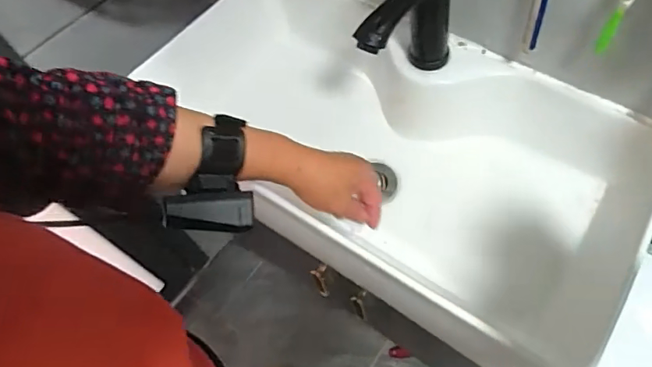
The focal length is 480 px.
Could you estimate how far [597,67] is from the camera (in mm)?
474

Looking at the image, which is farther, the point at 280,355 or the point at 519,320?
the point at 280,355

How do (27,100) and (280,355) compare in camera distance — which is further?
(280,355)

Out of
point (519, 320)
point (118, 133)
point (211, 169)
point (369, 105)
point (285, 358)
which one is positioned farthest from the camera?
point (285, 358)

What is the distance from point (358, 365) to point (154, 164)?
0.97m

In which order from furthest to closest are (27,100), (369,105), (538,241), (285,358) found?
(285,358)
(369,105)
(538,241)
(27,100)

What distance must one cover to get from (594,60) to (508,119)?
0.13 m

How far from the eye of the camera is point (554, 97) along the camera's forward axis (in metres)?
0.53

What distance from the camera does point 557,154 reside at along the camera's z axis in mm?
569

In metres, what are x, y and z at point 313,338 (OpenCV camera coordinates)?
(-0.026, 0.383, 1.232)

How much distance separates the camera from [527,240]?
21.81 inches

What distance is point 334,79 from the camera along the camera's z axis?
71.2cm

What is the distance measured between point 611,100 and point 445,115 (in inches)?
7.72

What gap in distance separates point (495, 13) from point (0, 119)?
18.17 inches

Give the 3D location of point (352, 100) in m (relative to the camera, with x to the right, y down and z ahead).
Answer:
(0.042, -0.124, 0.711)

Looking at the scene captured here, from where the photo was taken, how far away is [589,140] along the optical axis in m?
0.53

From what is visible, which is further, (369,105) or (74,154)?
(369,105)

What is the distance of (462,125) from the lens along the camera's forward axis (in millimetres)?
605

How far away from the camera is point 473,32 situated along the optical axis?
1.816 feet

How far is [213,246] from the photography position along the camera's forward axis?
128.8cm

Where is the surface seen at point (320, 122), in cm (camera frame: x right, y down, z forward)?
(-0.7, -9.6, 75.2)

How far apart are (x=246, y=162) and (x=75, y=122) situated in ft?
0.43

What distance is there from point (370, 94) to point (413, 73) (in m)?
0.13
